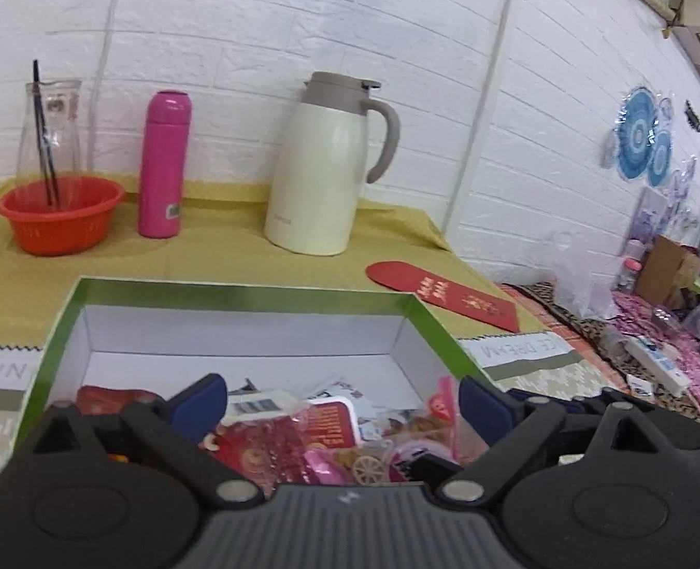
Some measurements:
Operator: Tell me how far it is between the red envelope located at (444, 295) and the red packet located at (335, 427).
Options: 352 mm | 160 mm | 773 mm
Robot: 352 mm
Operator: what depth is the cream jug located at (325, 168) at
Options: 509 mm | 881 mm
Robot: 509 mm
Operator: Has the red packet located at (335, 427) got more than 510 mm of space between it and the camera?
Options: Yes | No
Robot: No
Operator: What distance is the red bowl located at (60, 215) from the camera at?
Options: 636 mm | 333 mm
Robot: 333 mm
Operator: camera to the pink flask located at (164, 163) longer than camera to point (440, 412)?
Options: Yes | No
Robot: Yes
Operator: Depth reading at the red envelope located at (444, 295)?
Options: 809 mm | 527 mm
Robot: 527 mm
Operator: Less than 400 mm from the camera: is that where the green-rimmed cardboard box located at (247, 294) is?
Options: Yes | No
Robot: Yes
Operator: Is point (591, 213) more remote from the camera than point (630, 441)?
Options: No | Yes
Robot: Yes
